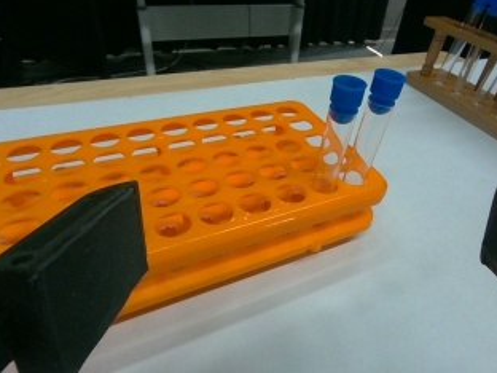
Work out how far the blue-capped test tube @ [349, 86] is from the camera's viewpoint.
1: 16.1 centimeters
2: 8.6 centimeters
1: 16.1 centimeters
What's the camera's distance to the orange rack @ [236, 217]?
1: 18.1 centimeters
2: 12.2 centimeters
1: 18.1 centimeters
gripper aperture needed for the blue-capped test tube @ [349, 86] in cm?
1.3 centimeters
